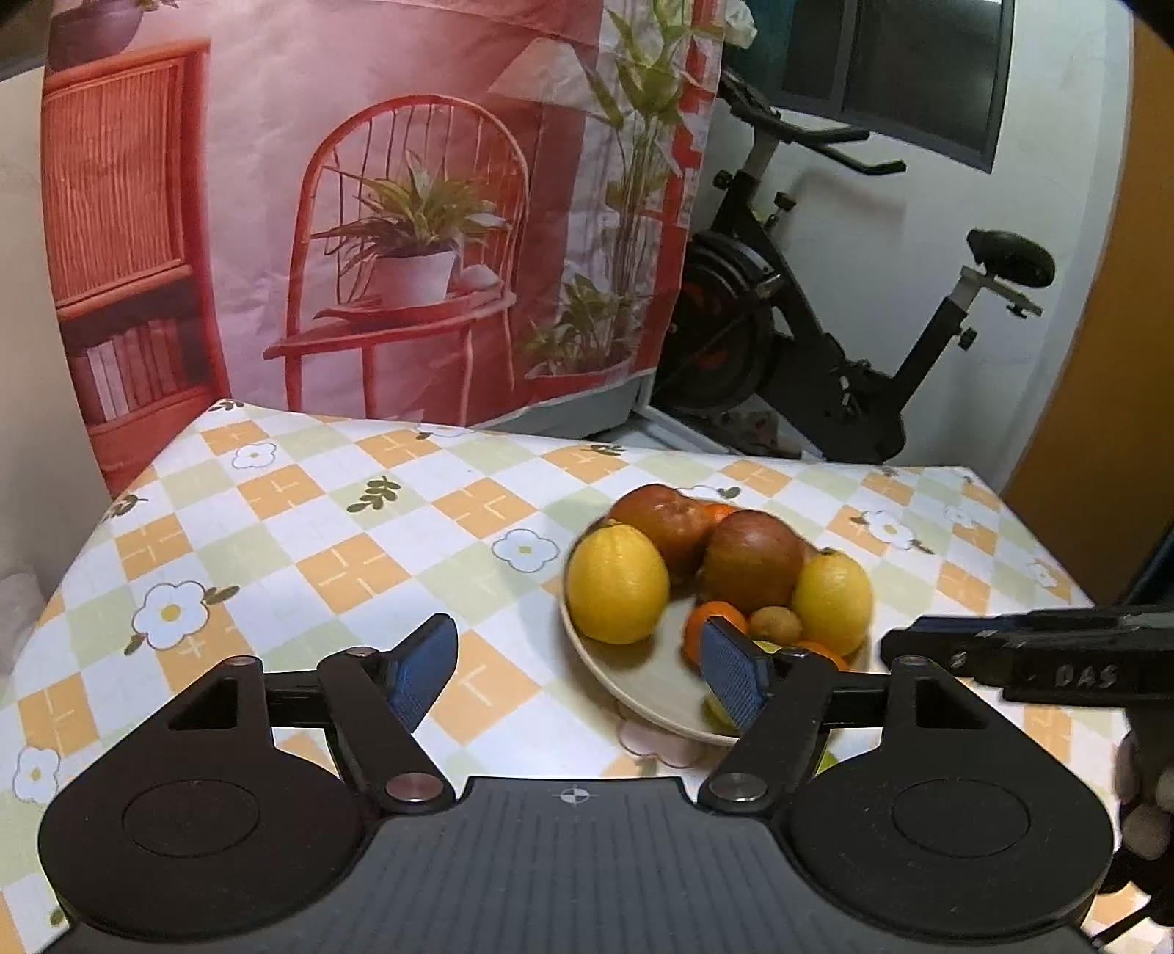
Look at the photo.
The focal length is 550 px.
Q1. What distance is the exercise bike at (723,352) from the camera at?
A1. Roughly 136.0 centimeters

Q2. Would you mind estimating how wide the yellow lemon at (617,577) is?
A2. Roughly 5.6 centimeters

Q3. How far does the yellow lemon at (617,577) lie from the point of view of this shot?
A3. Roughly 27.8 centimeters

